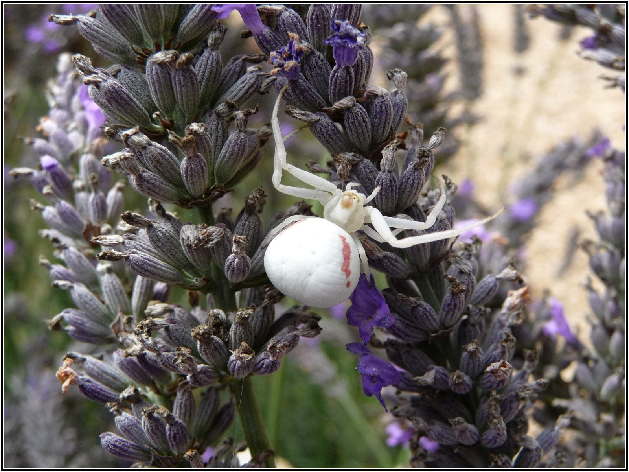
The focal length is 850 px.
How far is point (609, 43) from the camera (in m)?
0.092
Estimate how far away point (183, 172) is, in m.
0.070
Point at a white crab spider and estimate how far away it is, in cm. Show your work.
Pixel: (332, 236)
Opposite edges: (270, 235), (502, 210)
Apparent span = sqrt((502 - 270)^2 + (235 - 210)^2) = 233 px
Real span: about 2.0 cm
Distance = focal length * real span / apparent span = 850 * 2.0 / 233 = 7.3 cm
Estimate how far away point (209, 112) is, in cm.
7.3
